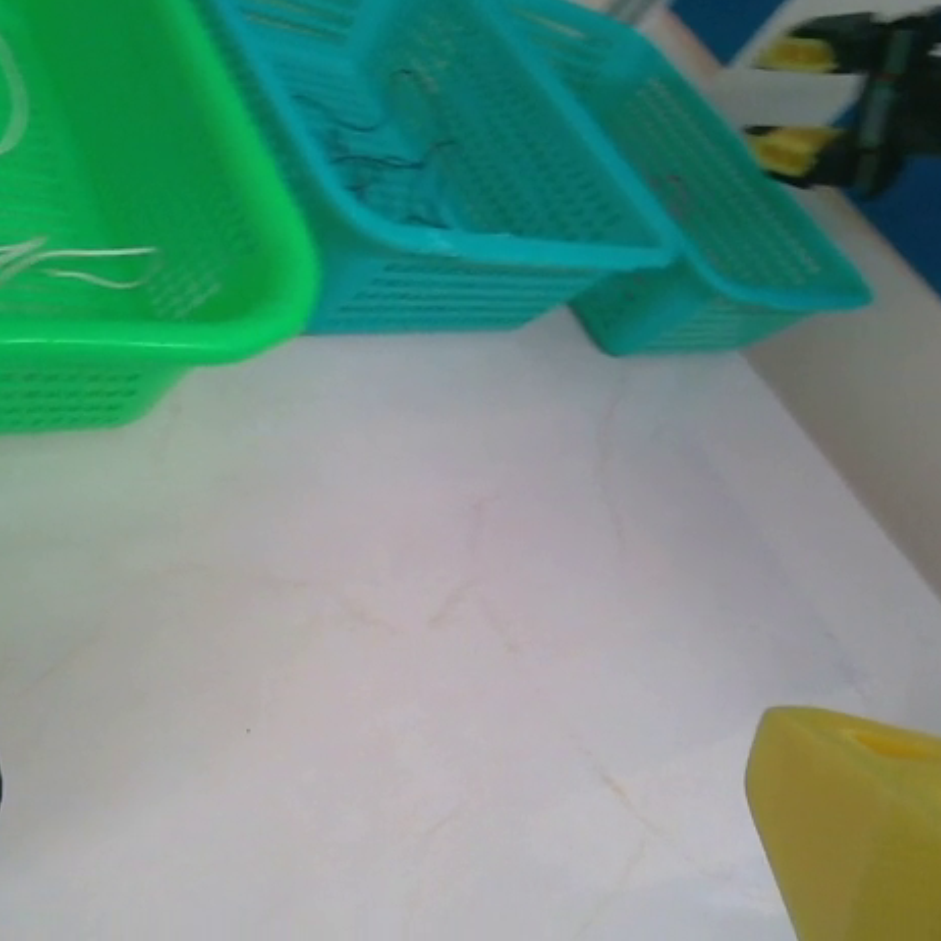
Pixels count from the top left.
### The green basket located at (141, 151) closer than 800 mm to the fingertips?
Yes

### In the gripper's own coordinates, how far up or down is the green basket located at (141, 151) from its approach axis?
36 mm up

